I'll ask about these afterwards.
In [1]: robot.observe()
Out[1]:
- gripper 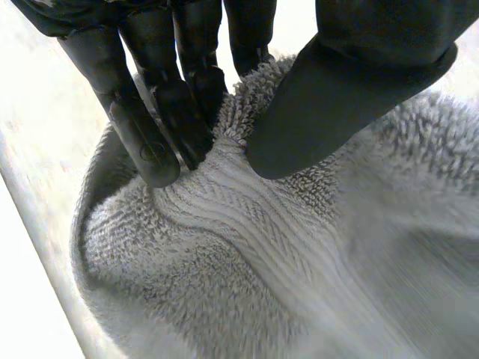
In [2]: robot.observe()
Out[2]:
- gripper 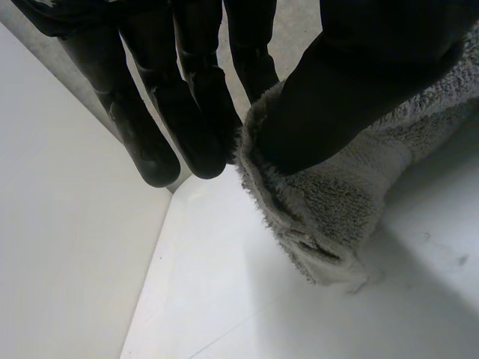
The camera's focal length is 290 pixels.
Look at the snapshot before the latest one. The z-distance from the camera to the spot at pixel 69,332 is 53.6 cm.
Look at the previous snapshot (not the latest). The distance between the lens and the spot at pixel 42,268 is 54.6 cm.
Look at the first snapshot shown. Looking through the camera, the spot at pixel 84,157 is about 58.3 cm away.
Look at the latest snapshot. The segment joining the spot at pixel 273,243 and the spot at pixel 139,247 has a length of 29.4 cm.
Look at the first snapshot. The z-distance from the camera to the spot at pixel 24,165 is 57.1 cm.
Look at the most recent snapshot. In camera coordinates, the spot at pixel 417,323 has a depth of 13.7 cm.
